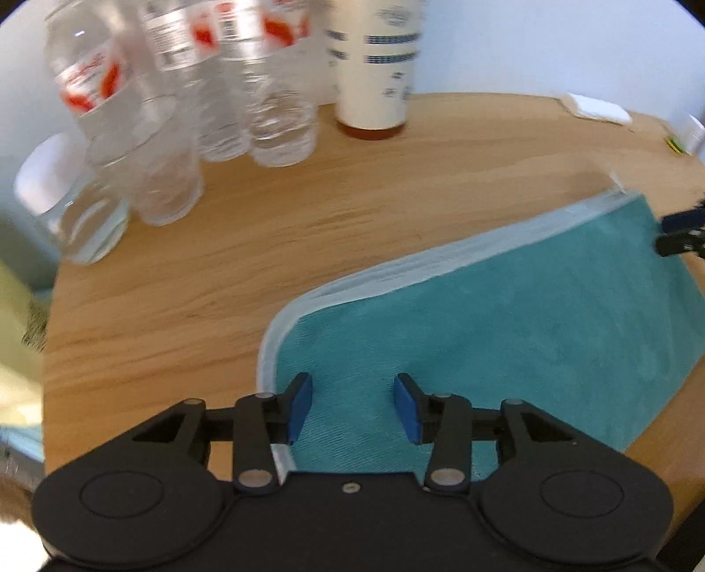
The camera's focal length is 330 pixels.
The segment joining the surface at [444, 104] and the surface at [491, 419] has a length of 13.0 in.
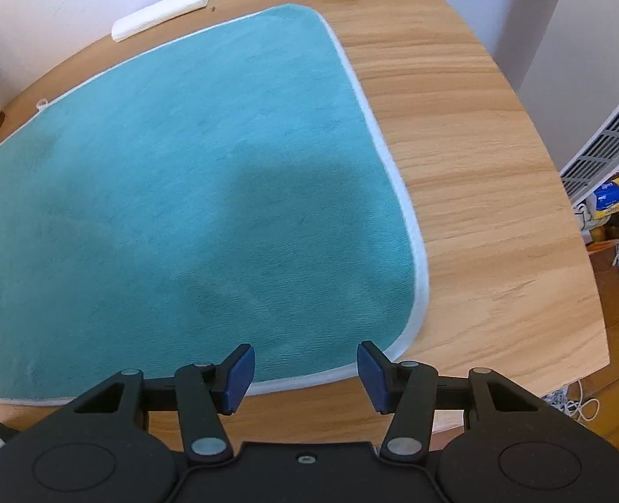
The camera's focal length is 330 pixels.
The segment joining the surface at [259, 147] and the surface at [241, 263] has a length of 3.2 in.
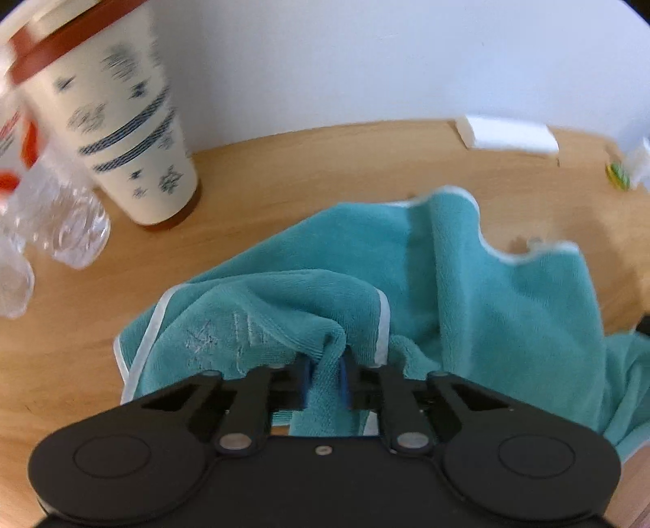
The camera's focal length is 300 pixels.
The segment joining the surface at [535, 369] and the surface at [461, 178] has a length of 6.4 in.
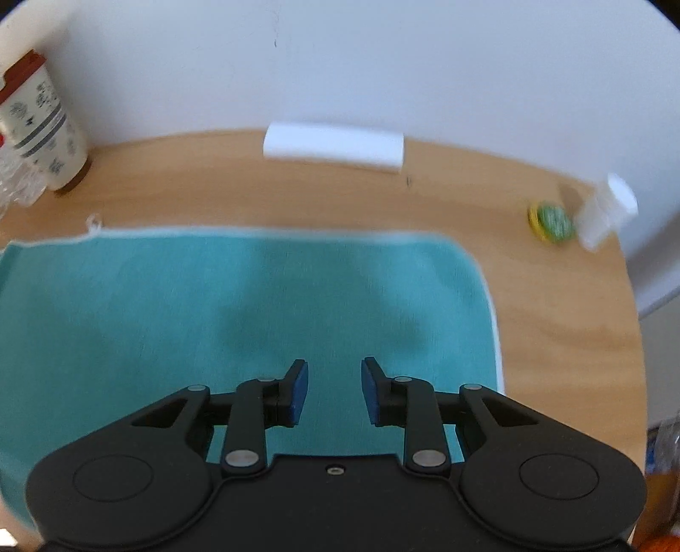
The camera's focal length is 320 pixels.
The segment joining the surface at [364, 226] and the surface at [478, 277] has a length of 3.5 in.
